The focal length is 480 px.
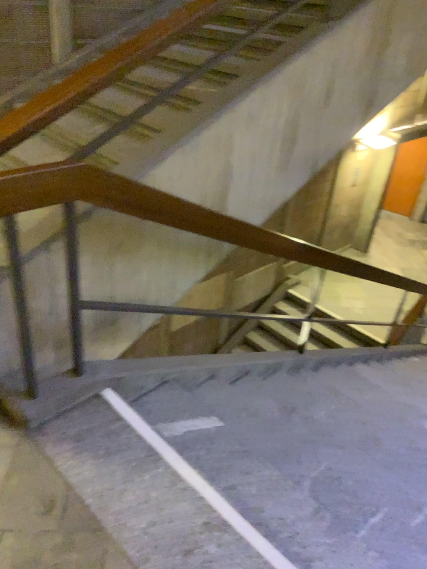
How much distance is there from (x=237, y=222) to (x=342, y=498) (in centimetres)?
126

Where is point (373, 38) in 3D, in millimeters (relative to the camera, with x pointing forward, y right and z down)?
(2623, 887, -1326)

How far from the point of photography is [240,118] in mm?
2156

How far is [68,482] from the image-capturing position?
61.3 inches

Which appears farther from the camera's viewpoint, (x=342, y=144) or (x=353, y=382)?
(x=353, y=382)

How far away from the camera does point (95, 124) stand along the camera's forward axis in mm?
3033

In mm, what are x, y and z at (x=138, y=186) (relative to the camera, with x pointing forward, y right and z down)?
(1668, -262, -321)

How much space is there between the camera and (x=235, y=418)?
220 centimetres

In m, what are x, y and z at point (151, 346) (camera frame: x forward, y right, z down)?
(2.41, -0.31, 0.35)

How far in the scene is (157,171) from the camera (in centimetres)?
195

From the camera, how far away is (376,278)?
359cm

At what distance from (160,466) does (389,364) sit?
11.2 ft

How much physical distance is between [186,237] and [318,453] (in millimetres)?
1192

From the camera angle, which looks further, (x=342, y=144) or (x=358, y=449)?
(x=342, y=144)

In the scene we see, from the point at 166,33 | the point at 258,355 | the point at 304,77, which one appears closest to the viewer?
the point at 166,33

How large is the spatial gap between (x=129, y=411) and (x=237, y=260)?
1150 millimetres

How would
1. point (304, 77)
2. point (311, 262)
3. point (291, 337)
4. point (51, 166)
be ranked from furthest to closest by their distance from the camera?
point (291, 337)
point (311, 262)
point (304, 77)
point (51, 166)

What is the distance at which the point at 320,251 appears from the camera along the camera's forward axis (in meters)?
2.92

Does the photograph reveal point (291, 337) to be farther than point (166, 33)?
Yes

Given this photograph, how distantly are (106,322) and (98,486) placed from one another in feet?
2.52

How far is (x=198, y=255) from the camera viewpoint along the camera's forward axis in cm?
238

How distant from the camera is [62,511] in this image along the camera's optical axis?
4.82 feet

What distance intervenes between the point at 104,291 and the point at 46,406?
1.68ft
